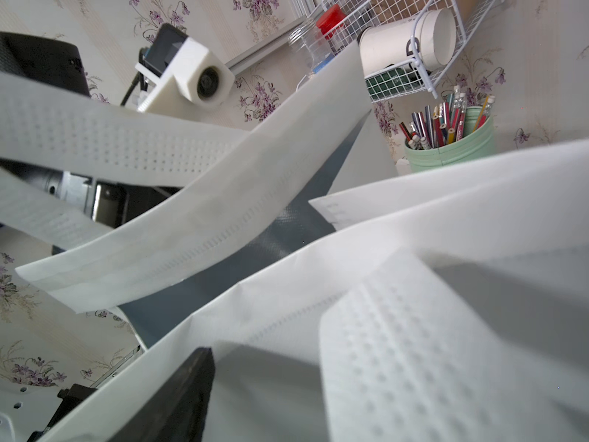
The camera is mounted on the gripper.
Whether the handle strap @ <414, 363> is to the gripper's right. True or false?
True

